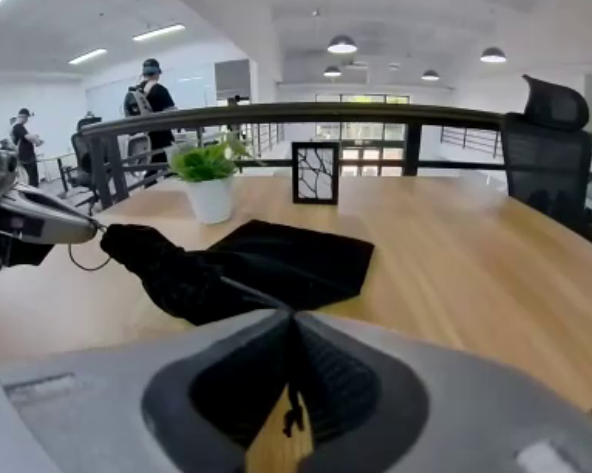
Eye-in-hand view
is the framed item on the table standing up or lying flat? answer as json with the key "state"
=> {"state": "standing up"}
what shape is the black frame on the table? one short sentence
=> it's an upright rectangle.
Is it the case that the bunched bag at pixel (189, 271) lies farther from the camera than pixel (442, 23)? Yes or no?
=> no
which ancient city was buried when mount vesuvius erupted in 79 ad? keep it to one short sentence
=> pompeii was buried by the eruption, along with nearby herculaneum.
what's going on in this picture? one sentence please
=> two robot grippers are working with a piece of black fabric, possibly a bag, on a wooden table in a bright office-like room, with a potted plant and a framed item behind it and people in the background.
